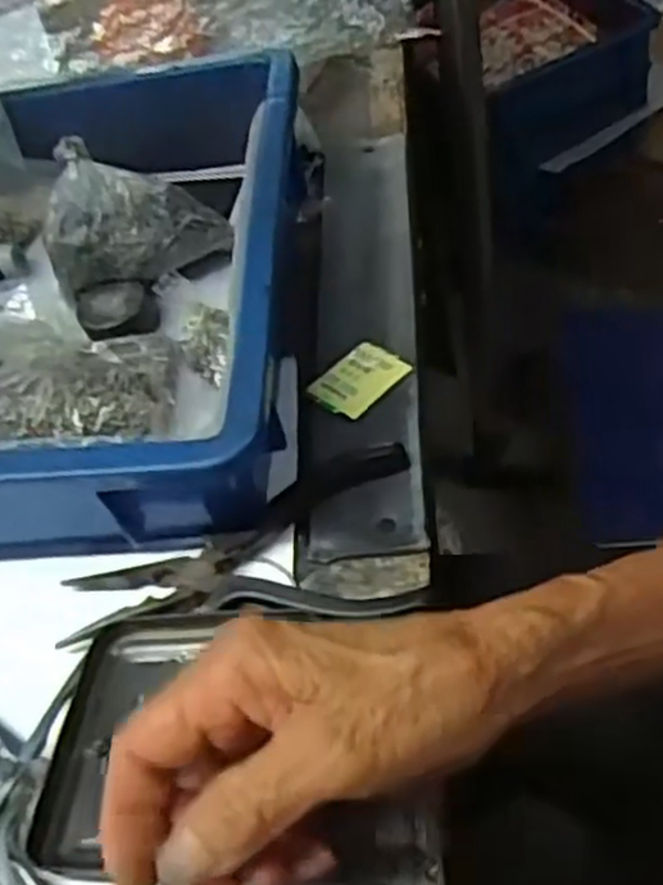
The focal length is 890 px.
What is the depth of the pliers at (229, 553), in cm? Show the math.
Edge pixels: (56, 645), (427, 595)
Real size across the view ≈ 16.1 cm
Size in the image = √((427 - 56)² + (645 - 595)²) = 374 px
Distance = focal length × real size / size in the image = 890 × 16.1 / 374 = 38.3 cm
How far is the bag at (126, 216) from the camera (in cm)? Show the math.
Edge pixels: (42, 228), (233, 229)
Real size across the view ≈ 10.3 cm
Size in the image = √((233 - 42)² + (229 - 228)²) = 191 px
Distance = focal length × real size / size in the image = 890 × 10.3 / 191 = 48.0 cm
